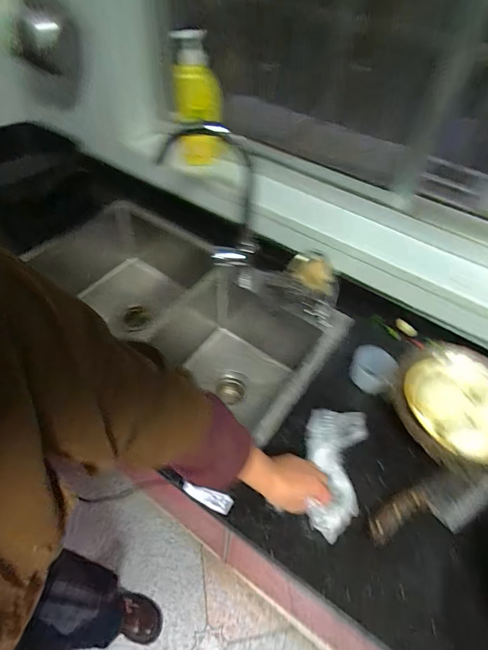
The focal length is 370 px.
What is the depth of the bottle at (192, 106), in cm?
85.7
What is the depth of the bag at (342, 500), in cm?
58.7
